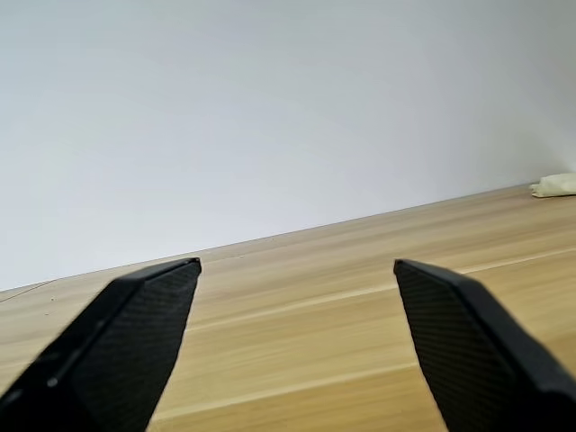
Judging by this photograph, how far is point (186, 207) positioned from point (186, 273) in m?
0.507

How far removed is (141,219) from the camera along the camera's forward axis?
22.07 inches

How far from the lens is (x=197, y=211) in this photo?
0.565 m

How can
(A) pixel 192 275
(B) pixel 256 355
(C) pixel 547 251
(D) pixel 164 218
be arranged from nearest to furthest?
(A) pixel 192 275
(B) pixel 256 355
(C) pixel 547 251
(D) pixel 164 218

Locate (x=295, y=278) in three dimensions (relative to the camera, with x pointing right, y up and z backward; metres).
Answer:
(0.005, -0.059, -0.355)

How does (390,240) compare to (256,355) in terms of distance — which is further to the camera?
(390,240)

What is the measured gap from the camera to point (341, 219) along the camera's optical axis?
595 mm

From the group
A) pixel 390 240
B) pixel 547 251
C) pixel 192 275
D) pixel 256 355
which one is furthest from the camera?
pixel 390 240

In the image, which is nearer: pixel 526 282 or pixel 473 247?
pixel 526 282

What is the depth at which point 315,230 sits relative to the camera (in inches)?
22.25

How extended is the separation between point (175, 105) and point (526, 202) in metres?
0.667

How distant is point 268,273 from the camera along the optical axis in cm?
39.0

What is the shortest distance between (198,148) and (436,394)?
1.795 ft

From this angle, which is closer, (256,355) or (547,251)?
(256,355)

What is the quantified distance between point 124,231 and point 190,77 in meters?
0.330

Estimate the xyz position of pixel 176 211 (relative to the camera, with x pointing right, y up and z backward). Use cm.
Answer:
(-23.7, 4.6, -56.0)

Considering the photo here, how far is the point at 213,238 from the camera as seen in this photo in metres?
0.585

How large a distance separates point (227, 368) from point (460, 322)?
0.605 feet

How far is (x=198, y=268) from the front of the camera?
100 millimetres

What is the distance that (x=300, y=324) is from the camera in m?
0.247

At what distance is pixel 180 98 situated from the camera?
1.651ft

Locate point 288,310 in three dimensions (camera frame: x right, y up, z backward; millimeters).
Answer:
(-3, -78, -278)

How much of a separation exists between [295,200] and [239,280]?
0.249 m
